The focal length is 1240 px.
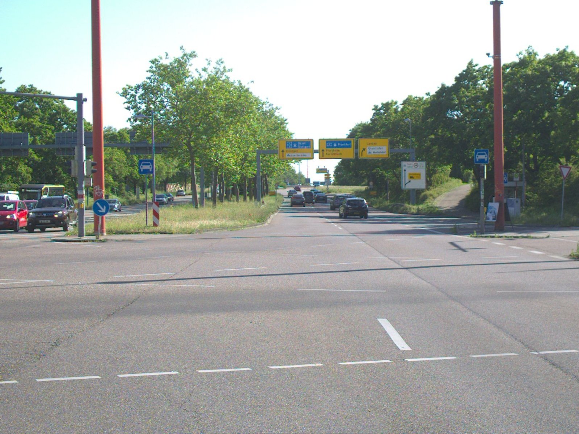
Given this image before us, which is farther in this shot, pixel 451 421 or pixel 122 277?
pixel 122 277

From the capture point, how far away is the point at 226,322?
1513cm

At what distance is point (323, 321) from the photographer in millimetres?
15401

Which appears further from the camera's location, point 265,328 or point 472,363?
point 265,328

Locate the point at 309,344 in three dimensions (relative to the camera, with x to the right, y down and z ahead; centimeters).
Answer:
(22, 134, 1314)

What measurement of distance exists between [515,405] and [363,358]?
280 cm

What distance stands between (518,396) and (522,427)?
56.0 inches

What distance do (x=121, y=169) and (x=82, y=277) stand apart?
67.9 feet

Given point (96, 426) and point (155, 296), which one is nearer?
point (96, 426)

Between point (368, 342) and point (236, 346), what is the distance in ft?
4.72

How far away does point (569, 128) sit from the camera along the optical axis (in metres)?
75.0

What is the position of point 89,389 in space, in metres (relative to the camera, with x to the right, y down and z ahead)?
(-1.64, 1.41, 10.18)

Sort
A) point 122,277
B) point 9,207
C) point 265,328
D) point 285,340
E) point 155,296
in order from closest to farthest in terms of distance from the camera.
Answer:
point 285,340 < point 265,328 < point 155,296 < point 122,277 < point 9,207

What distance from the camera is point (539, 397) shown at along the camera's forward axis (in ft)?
32.2

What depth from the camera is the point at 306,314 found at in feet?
53.2

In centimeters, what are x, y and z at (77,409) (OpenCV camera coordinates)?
(-157, 142, 919)

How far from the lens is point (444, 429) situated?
836 cm

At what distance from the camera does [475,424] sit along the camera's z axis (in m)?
8.59

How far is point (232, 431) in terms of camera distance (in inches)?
332

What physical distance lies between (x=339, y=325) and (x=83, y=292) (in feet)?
19.8

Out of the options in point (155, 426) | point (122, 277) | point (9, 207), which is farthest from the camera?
point (9, 207)

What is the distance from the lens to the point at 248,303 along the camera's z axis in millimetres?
17847

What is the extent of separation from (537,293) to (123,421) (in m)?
12.0
